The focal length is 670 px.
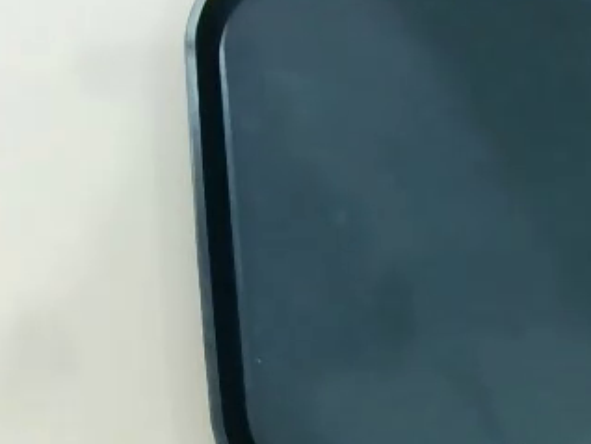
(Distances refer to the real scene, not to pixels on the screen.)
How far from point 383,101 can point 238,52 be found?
0.219ft

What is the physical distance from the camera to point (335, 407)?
25.3 centimetres

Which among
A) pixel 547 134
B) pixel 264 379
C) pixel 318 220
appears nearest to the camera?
pixel 264 379

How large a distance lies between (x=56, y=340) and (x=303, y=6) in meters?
0.182

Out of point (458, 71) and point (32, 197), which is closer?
point (32, 197)

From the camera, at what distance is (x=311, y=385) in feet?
0.835

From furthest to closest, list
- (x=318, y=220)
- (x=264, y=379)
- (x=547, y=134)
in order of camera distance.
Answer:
1. (x=547, y=134)
2. (x=318, y=220)
3. (x=264, y=379)

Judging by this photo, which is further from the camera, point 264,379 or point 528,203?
point 528,203

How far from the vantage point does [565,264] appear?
283 mm

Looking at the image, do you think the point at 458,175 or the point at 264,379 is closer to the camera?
the point at 264,379

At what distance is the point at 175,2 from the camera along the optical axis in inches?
11.72

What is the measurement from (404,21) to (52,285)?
0.196 meters

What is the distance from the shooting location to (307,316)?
262 mm

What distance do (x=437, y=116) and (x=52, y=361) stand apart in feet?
0.634

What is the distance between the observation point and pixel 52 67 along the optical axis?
28.1cm

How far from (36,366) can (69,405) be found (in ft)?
0.067

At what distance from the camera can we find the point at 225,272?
25.8 cm

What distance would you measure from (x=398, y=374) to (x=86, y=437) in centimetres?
12.5

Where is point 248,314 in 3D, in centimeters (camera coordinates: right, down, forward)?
(-1.8, 3.6, 25.9)

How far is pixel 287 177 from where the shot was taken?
0.276 m

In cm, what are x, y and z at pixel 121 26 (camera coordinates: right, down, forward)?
(-7.8, -8.9, 29.1)

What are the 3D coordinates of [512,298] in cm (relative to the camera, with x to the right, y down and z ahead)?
(9.2, 3.1, 27.5)

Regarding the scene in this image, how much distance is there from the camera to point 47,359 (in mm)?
247
